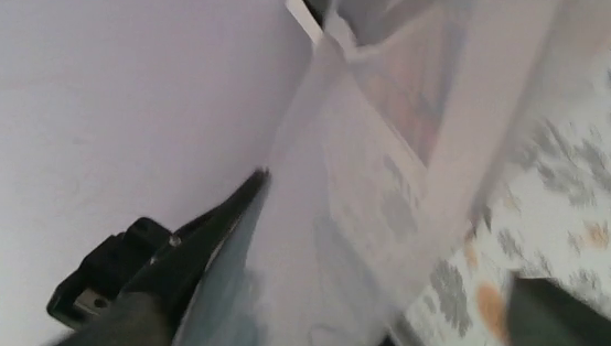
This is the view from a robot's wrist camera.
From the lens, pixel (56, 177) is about 0.606 metres away.
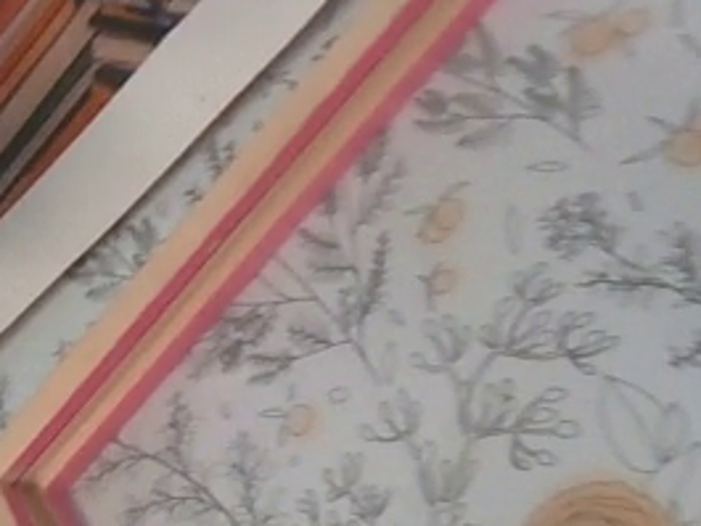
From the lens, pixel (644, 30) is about 0.307 metres away.
